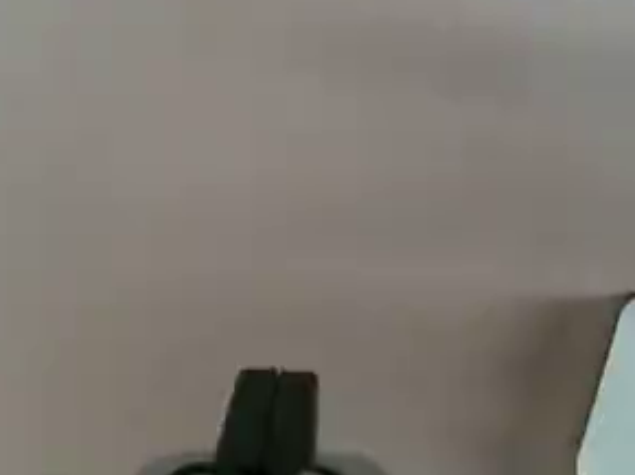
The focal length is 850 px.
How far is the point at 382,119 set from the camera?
472mm

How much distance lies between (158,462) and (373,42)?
0.278 meters

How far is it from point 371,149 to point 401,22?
0.239 ft

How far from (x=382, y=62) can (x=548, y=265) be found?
0.539ft

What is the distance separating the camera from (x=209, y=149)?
18.26 inches

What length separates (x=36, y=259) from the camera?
1.542ft

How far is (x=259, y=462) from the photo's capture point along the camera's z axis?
123mm

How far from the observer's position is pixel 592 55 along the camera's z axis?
478 mm

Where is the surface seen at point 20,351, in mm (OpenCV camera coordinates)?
(-166, 63, 487)

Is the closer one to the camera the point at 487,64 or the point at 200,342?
the point at 487,64

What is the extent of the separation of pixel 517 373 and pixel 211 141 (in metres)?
0.241

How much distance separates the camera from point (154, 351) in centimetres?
49.9

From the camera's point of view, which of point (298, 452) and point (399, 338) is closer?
point (298, 452)

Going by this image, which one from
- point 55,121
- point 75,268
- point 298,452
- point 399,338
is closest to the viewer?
point 298,452

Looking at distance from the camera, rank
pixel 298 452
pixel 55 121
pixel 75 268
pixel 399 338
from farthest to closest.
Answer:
pixel 399 338
pixel 75 268
pixel 55 121
pixel 298 452

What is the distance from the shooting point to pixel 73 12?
42.9 centimetres

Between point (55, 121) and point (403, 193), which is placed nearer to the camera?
point (55, 121)

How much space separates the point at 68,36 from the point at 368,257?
0.207 m

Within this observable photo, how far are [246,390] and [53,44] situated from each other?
13.26 inches

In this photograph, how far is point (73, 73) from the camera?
17.30 inches

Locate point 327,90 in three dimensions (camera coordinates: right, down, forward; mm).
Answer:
(5, -81, 462)

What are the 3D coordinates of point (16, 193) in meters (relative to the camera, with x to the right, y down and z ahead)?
(-0.161, -0.024, 0.456)

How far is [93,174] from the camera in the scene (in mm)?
459
